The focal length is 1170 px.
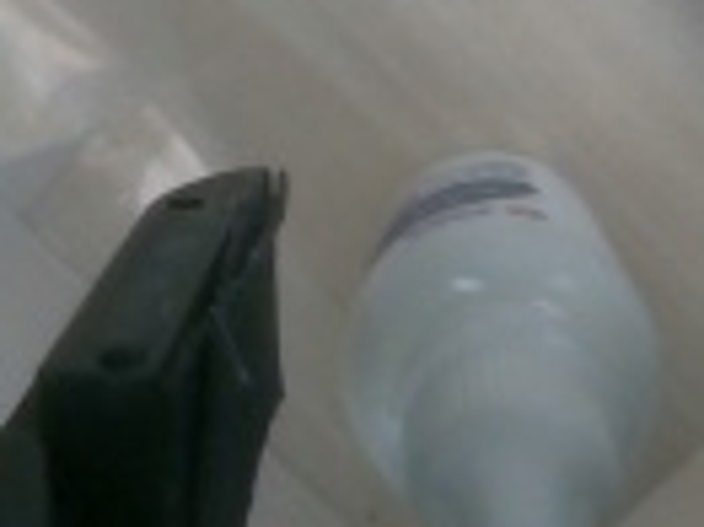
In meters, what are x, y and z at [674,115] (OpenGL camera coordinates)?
(0.044, 0.020, -0.155)

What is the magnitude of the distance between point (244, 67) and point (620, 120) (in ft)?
0.168

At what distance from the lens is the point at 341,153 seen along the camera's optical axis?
15.9 centimetres

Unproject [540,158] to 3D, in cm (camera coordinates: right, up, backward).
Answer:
(2.6, 1.4, -15.7)

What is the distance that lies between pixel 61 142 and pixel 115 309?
8.5 centimetres

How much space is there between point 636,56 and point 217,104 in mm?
57

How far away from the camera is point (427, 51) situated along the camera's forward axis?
15.5 centimetres

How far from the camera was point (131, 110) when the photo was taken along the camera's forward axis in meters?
0.160

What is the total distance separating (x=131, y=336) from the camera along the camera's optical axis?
7.8cm

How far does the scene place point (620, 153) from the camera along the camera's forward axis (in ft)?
0.514

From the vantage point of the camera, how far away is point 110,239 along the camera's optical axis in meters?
0.165

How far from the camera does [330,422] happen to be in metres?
0.170

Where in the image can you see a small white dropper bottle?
(502, 362)

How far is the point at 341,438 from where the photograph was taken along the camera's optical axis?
0.170 meters
